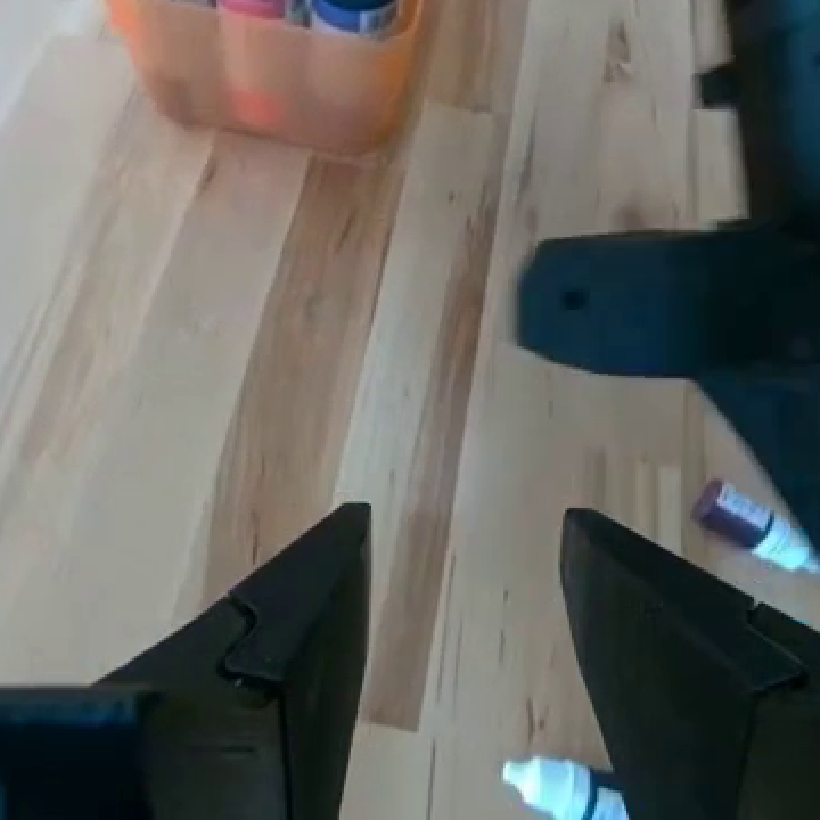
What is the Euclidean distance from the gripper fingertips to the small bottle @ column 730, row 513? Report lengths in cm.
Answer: Distance is 19.4 cm.
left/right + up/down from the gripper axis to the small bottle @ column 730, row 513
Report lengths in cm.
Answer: Move 10.6 cm to the right and 7.1 cm down.
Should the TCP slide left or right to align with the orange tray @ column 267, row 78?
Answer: left
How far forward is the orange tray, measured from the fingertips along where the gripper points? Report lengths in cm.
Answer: Approx. 23.8 cm.
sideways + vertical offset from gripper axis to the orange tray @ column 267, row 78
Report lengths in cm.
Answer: To center the orange tray @ column 267, row 78 on the tool axis, the gripper moves 7.1 cm to the left and 8.3 cm up.
